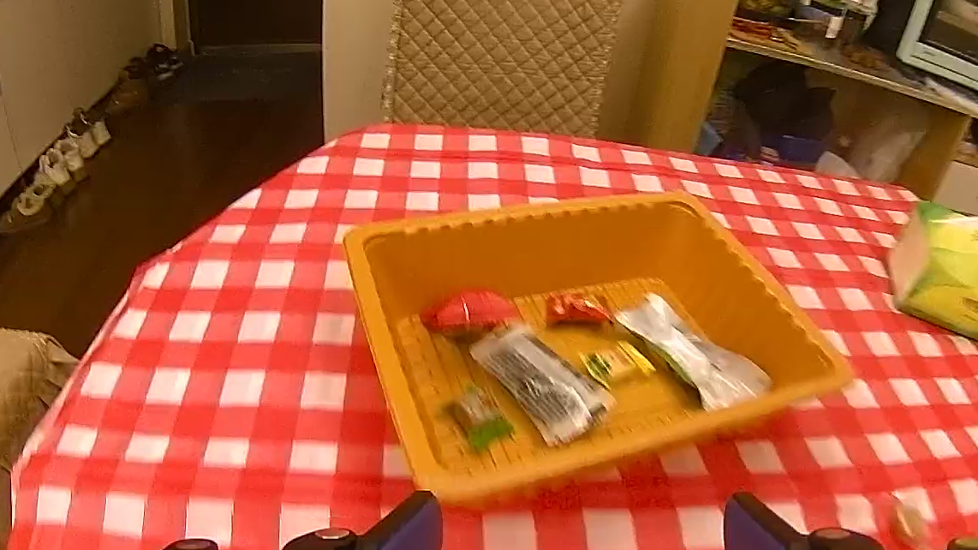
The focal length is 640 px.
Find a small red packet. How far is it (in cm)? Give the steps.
Pixel: (565, 306)
Endpoints: (545, 309), (606, 308)
Span in the image = √((606 − 545)² + (309 − 308)²) = 61 px
Actual span ≈ 4.3 cm
Distance = focal length × actual span ÷ span in the image = 640 × 4.3 ÷ 61 = 45.1 cm
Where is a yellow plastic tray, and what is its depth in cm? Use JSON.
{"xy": [617, 248], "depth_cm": 48.3}
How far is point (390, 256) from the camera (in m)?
0.404
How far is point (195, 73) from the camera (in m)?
2.326
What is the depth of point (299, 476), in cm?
32.6
